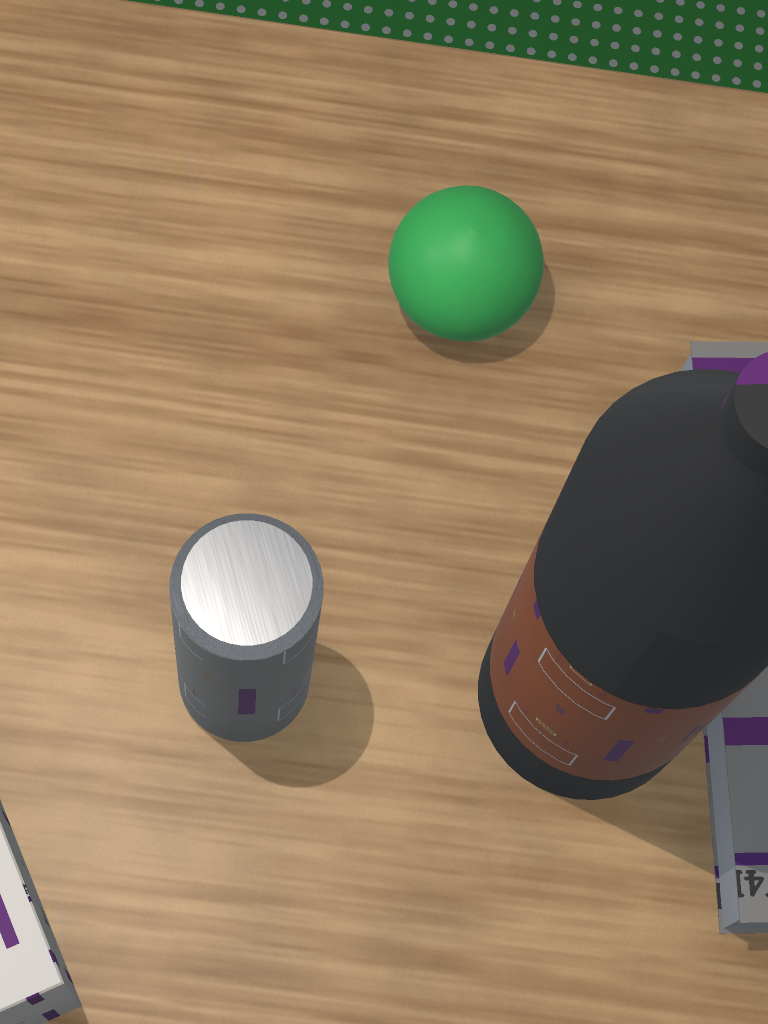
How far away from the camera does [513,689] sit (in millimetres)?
709

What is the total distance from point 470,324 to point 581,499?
9.65 inches

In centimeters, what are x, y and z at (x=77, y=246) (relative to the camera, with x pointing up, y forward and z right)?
(11.7, 84.0, -13.5)

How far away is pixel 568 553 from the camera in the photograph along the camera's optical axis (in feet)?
1.906

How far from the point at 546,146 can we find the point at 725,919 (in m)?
0.354

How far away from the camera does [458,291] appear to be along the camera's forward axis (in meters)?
0.786

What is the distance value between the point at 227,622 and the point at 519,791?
181 millimetres

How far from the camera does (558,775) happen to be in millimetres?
746

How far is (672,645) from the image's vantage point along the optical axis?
56.4 centimetres

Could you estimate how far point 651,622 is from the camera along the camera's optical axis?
0.556m

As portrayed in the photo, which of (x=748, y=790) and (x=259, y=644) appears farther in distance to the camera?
(x=748, y=790)

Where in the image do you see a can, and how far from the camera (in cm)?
(245,624), 65.0 cm

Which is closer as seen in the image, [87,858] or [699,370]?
[699,370]

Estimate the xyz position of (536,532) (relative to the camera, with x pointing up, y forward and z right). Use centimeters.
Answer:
(-0.9, 81.2, 6.5)

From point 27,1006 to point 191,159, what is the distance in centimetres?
38.4

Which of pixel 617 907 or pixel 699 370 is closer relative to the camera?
pixel 699 370

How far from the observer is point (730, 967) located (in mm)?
757

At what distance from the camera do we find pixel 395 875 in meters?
0.759
